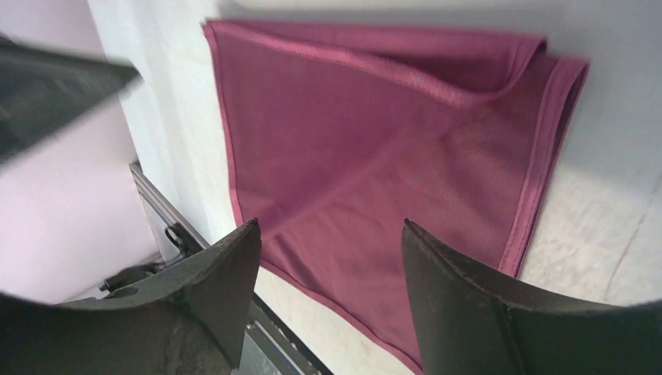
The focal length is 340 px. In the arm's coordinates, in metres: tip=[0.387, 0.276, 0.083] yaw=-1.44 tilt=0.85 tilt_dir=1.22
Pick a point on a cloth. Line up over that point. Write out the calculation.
Cloth: at (393, 124)
Where the gripper would land: (415, 175)
Gap right in the picture ≈ -0.012 m
Gap up in the picture ≈ 0.028 m
Picture right, in the arm's axes = (cos(yaw), sin(yaw)) = (cos(-1.44), sin(-1.44)) = (0.130, -0.991)
Picture up, in the arm's axes = (-sin(yaw), cos(yaw)) = (0.991, 0.130)
Move = gap right · picture right + gap up · picture up = -0.012 · (0.130, -0.991) + 0.028 · (0.991, 0.130) = (0.026, 0.016) m
Goal = tip + move = (0.387, 0.276) + (0.026, 0.016) = (0.413, 0.292) m
Distance to move = √(0.026² + 0.016²) = 0.031 m
Lined up already (within 0.02 m)? 0.031 ≥ 0.02, so no
